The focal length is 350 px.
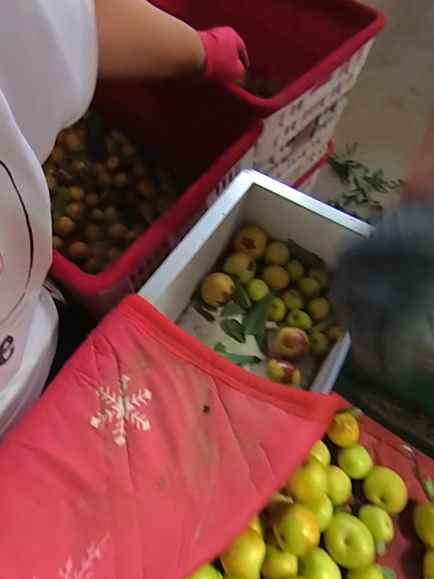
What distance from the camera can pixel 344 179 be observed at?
1536mm

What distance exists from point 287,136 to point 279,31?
0.256 meters

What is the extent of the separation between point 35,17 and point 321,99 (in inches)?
20.14

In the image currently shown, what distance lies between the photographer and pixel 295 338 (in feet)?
1.381

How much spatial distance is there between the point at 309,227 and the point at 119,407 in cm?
31.7

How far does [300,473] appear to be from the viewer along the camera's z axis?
32.0 cm

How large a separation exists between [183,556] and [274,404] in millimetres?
137

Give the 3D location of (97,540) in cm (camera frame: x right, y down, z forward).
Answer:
(-8.7, 18.2, 25.2)

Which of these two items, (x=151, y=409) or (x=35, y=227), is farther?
(x=151, y=409)

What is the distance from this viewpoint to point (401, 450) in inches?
15.63

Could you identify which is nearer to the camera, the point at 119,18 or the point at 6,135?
the point at 6,135

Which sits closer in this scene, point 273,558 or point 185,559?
point 185,559

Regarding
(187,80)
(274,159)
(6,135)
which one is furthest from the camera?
(274,159)

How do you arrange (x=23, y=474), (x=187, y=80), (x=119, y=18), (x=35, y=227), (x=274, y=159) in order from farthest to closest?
(x=274, y=159) > (x=187, y=80) > (x=119, y=18) > (x=23, y=474) > (x=35, y=227)

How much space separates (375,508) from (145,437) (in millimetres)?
243

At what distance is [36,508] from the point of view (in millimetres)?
250

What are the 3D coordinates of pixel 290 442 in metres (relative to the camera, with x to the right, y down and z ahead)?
(0.064, 0.133, 0.303)

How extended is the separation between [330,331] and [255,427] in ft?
0.633

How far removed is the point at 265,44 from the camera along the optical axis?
73.7 cm

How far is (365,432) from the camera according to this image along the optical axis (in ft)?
1.310

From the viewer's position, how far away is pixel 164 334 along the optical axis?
329 millimetres

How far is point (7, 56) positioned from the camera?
0.201 meters

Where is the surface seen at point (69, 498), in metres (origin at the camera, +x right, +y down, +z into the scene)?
(-0.109, 0.155, 0.258)
